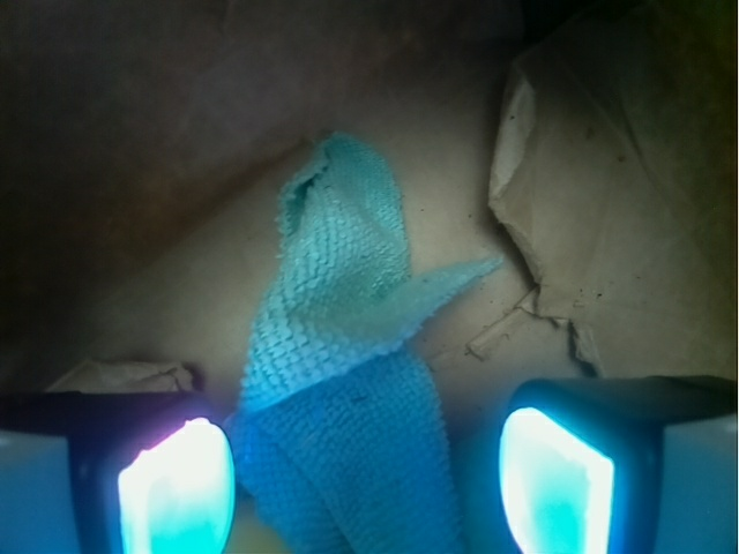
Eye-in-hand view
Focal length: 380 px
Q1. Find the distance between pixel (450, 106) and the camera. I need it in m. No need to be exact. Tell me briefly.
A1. Measured from the camera, pixel (450, 106) is 0.12 m away.

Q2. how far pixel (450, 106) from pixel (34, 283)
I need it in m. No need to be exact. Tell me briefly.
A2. The distance separating pixel (450, 106) and pixel (34, 283) is roughly 0.13 m.

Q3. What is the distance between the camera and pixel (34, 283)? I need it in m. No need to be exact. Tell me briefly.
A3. Measured from the camera, pixel (34, 283) is 0.10 m away.

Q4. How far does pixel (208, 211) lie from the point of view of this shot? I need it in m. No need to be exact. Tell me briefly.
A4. From where the picture was taken, pixel (208, 211) is about 0.11 m away.

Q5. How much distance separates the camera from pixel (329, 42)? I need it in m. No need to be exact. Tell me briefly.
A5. From where the picture was taken, pixel (329, 42) is about 0.10 m away.

